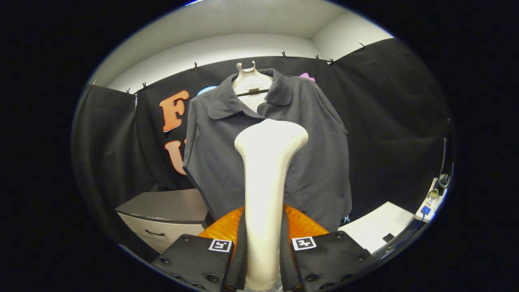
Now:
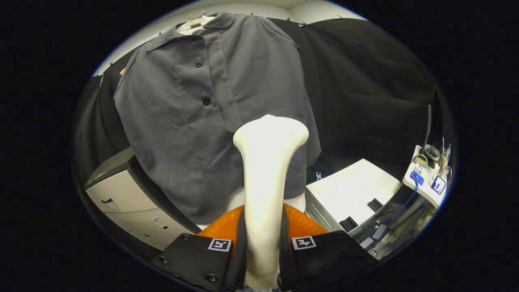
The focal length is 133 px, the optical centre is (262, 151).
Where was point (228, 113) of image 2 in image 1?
[295, 194]
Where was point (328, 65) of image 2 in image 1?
[359, 114]
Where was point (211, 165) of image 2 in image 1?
hidden
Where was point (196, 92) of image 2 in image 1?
hidden
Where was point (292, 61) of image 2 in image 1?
[343, 150]
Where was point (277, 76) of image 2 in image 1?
[331, 164]
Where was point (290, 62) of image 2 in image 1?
[341, 151]
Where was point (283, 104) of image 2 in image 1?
[333, 185]
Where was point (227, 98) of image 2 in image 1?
[295, 183]
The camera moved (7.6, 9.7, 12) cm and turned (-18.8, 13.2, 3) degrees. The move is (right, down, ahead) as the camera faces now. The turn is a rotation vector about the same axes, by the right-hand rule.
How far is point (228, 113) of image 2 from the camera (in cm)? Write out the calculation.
Match in image 1: (295, 194)
Lens distortion: too large to triangulate
Depth by eye ~ 24.0 cm
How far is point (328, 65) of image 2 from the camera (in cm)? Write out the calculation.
Match in image 1: (359, 114)
Lens distortion: too large to triangulate
Depth by eye ~ 77.1 cm
